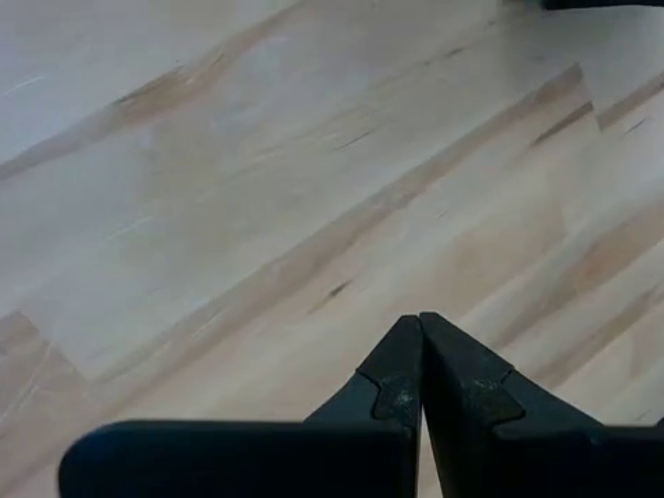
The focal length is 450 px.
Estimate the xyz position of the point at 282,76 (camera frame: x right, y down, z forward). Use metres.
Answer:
(-0.020, -0.072, 0.191)

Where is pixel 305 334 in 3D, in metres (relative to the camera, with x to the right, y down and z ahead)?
(-0.013, 0.042, 0.221)

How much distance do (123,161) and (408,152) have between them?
12.2cm

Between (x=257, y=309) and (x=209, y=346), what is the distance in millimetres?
27

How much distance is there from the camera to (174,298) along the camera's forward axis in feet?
0.66

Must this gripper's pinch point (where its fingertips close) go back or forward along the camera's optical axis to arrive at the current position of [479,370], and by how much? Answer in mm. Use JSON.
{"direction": "back", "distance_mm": 37}

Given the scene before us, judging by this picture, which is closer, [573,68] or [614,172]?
[573,68]

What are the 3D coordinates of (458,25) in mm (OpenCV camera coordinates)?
(59, -104, 205)

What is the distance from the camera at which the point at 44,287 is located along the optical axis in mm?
186

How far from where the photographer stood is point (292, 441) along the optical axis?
1.36 inches

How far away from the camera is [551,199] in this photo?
24.2 cm

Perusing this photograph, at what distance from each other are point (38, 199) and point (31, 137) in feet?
0.07

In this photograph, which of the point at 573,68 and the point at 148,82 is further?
the point at 573,68

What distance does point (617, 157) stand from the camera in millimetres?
248

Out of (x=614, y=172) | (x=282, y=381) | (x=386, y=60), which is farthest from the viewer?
(x=614, y=172)

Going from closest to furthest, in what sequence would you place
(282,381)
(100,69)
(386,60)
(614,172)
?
(100,69), (386,60), (282,381), (614,172)

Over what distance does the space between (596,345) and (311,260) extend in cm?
20.4

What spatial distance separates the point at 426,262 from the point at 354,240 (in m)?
0.04

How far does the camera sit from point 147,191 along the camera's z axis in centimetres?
18.8

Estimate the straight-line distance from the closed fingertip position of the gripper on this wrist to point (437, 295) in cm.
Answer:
13.4

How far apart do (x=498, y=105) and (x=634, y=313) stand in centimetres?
17.7

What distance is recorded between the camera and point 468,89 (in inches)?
8.40

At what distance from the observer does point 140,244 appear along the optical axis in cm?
19.2

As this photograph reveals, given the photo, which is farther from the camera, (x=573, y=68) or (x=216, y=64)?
(x=573, y=68)

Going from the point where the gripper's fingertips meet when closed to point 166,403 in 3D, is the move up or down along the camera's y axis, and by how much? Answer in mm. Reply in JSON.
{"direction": "down", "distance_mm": 51}

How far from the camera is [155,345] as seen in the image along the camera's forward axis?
20.3 cm

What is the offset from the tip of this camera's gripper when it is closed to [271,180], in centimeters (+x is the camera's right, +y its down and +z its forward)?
(-4.6, -5.0, 9.1)
